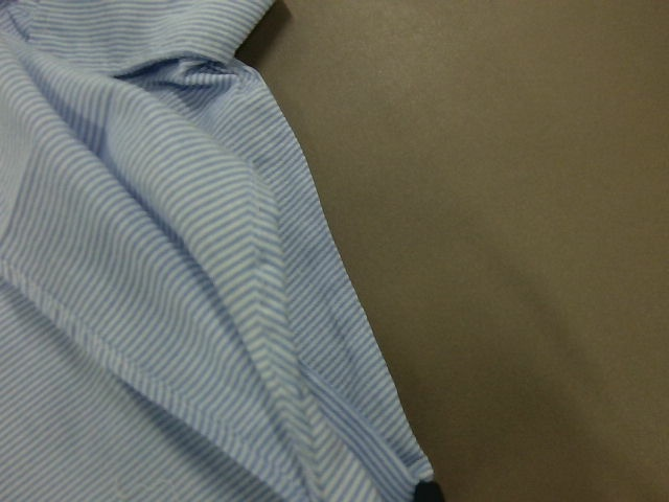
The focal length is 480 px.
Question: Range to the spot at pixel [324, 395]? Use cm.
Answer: 16.2

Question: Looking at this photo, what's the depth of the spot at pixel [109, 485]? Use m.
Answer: 0.167

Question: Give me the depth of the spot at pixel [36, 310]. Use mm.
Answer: 183

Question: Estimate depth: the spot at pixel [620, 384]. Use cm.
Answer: 16.3

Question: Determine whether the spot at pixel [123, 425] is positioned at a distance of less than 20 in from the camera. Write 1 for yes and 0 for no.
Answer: 1

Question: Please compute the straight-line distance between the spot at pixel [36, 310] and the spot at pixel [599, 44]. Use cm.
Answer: 24.0

